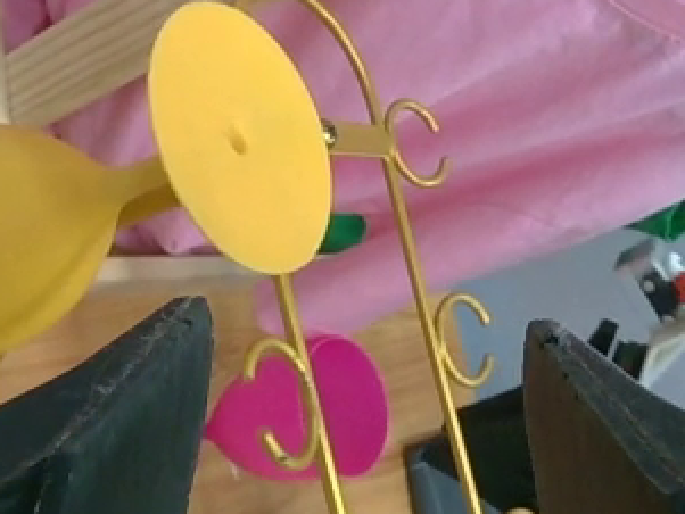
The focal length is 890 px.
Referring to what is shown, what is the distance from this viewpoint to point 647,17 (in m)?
0.39

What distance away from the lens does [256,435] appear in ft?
1.71

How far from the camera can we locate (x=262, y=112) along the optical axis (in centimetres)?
24.6

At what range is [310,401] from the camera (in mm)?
242

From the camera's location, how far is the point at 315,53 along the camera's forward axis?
0.46 metres

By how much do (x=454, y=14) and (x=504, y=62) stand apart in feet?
0.11

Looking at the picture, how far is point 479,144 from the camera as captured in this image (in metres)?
0.46

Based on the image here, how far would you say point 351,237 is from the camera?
537mm

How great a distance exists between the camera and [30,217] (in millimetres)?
259

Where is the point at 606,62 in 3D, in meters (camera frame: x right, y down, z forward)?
(0.124, -0.091, 0.410)

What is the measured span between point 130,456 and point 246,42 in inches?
6.56

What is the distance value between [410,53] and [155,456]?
13.71 inches

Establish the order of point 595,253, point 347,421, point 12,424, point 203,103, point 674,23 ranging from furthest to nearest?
point 595,253, point 347,421, point 674,23, point 203,103, point 12,424

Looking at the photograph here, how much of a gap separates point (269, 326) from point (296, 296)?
0.03 m

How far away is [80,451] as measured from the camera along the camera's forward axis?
0.284 ft

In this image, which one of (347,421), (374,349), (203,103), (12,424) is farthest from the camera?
(374,349)

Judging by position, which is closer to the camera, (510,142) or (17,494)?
(17,494)

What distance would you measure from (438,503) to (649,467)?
77.6 centimetres

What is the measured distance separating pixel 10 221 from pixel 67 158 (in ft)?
0.09

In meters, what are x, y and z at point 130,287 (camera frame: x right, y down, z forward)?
(-0.142, 0.020, 0.603)

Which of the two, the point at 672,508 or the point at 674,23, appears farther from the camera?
the point at 674,23

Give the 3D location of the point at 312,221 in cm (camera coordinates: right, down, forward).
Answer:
(-0.8, -1.0, 25.2)

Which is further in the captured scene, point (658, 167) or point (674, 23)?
point (658, 167)
